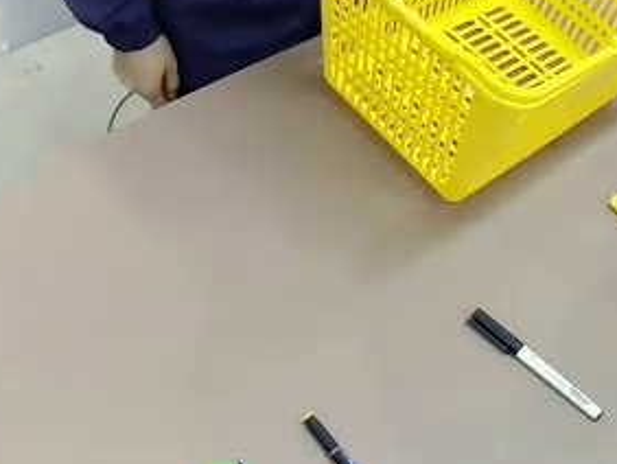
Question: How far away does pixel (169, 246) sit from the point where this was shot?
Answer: 25.8 inches

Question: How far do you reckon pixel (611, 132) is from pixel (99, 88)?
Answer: 55.7 inches

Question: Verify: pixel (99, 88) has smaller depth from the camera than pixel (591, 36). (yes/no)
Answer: no

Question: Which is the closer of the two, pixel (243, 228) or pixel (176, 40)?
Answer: pixel (243, 228)

